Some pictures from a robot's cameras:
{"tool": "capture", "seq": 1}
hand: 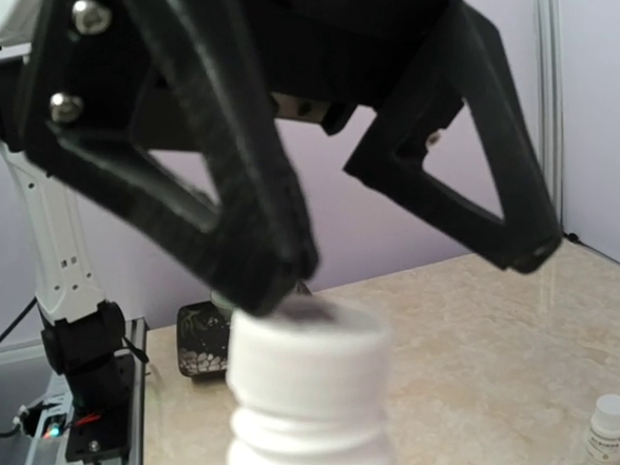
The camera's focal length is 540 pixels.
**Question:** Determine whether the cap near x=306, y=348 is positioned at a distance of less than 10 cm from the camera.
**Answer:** yes

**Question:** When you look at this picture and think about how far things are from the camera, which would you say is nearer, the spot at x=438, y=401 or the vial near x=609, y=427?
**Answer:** I'd say the vial near x=609, y=427.

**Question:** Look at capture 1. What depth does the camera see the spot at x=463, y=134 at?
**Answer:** 86.4 cm from the camera.

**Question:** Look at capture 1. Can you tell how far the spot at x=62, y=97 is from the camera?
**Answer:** 10.0 cm from the camera.

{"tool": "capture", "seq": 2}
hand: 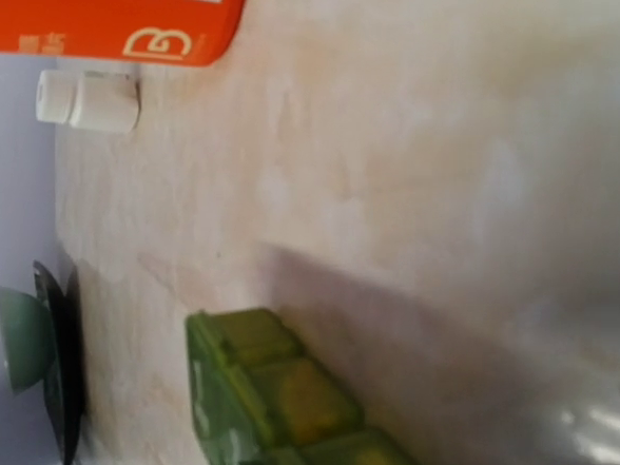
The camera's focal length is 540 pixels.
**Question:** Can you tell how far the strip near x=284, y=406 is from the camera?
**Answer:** I'd estimate 10.5 cm.

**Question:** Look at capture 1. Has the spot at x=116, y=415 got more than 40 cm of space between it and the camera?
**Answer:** yes

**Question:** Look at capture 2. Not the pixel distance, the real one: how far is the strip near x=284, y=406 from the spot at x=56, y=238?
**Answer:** Around 60.9 cm.

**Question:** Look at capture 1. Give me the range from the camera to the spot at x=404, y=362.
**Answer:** Roughly 62.2 cm from the viewpoint.

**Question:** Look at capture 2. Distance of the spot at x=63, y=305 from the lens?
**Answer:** About 50.0 cm from the camera.

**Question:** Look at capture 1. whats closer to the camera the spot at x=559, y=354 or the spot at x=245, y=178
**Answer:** Going with the spot at x=245, y=178.

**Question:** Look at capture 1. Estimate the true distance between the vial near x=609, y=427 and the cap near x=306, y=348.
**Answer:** Estimated: 44.3 cm.

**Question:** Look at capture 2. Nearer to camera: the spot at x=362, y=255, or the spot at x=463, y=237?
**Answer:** The spot at x=463, y=237 is nearer the lens.

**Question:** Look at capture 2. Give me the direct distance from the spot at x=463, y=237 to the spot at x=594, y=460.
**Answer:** 4.2 cm or so.

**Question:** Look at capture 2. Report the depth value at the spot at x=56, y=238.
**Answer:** 62.9 cm.

